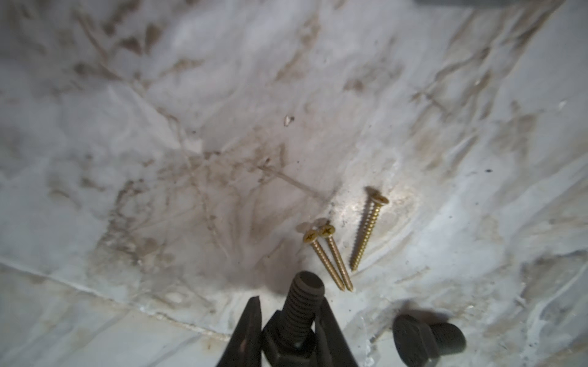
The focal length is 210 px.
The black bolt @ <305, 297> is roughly 1.3 centimetres across.
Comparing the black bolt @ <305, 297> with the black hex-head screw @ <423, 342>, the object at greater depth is the black hex-head screw.
